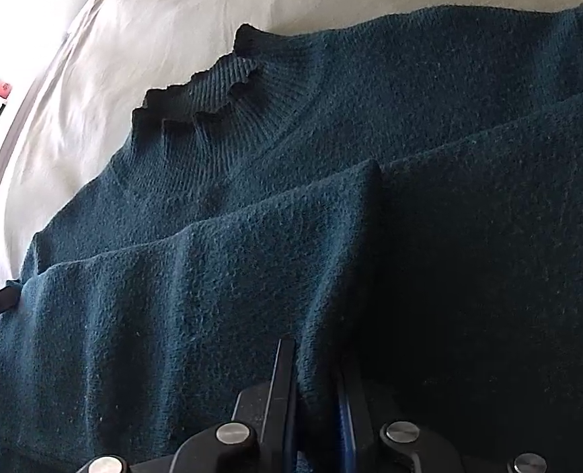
[request] Find the sweater and give the pixel.
[reply] (561, 283)
